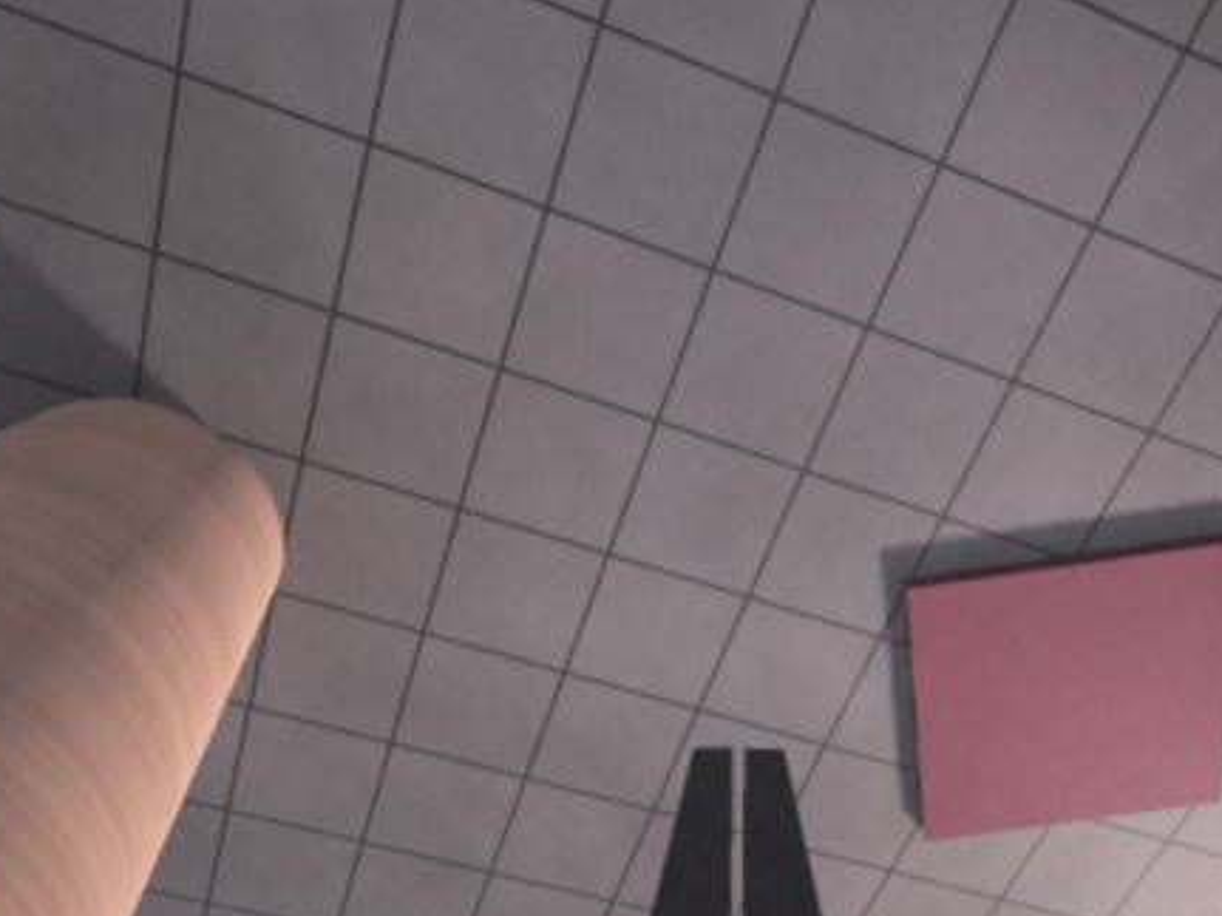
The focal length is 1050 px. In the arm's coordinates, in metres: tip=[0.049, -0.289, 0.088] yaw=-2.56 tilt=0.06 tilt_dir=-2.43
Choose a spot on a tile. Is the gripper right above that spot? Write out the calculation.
Tile: pixel (1075, 684)
Where the gripper would land: (709, 405)
Gap right in the image: about 0.080 m
Gap up in the image: about -0.064 m
Image right, in the arm's axes = (cos(yaw), sin(yaw)) = (cos(-2.56), sin(-2.56)) = (-0.836, -0.549)
Image up, in the arm's axes = (-sin(yaw), cos(yaw)) = (0.549, -0.836)
Move = gap right * image right + gap up * image up = 0.080 * (-0.836, -0.549) + (-0.064) * (0.549, -0.836) = (-0.102, 0.010) m
Target = tip + move = (0.049, -0.289) + (-0.102, 0.010) = (-0.053, -0.279) m
Distance to move = sqrt((-0.102)^2 + 0.010^2) = 0.102 m
Lined up (within 0.02 m)? 0.102 >= 0.02, so no
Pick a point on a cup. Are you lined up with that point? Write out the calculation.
Cup: pixel (9, 764)
Where the gripper would land: (709, 405)
Gap right in the image: about -0.080 m
Gap up in the image: about -0.006 m
Image right, in the arm's axes = (cos(yaw), sin(yaw)) = (cos(-2.56), sin(-2.56)) = (-0.836, -0.549)
Image up, in the arm's axes = (-sin(yaw), cos(yaw)) = (0.549, -0.836)
Move = gap right * image right + gap up * image up = -0.080 * (-0.836, -0.549) + (-0.006) * (0.549, -0.836) = (0.064, 0.049) m
Target = tip + move = (0.049, -0.289) + (0.064, 0.049) = (0.113, -0.240) m
Distance to move = sqrt(0.064^2 + 0.049^2) = 0.081 m
Lined up (within 0.02 m)? 0.081 >= 0.02, so no
